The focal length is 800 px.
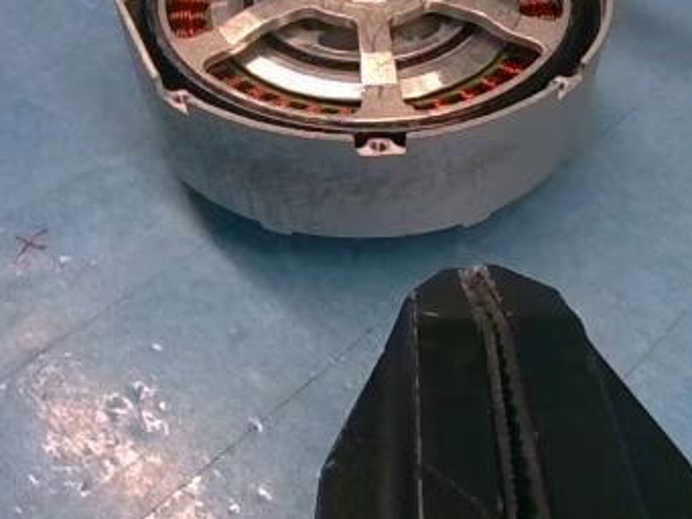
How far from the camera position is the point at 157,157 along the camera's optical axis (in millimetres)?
174

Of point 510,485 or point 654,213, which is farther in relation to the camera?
point 654,213

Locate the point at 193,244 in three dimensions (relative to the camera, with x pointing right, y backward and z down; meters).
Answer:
(-0.030, -0.160, -0.003)

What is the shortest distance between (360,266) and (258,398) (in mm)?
33

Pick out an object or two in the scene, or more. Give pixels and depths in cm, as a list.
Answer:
- spoked rotor [360,3]: 15.1 cm
- motor housing [368,76]: 14.1 cm

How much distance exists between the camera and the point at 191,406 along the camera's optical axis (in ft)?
0.454

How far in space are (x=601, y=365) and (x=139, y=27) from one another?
11.1 cm

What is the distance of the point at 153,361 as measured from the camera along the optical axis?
144 mm

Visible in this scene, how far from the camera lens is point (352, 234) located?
14.3cm

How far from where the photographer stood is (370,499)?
0.215ft

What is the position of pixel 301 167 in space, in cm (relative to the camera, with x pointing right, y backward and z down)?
(-0.7, -13.2, -1.5)

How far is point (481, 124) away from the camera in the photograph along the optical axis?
0.424 feet

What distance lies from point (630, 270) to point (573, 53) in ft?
0.142

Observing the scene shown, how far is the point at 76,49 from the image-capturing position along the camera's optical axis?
0.197m

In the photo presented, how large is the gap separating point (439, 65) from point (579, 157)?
44 millimetres

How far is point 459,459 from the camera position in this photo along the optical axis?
0.218 ft

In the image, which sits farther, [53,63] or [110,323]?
[53,63]

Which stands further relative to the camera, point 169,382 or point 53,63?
point 53,63
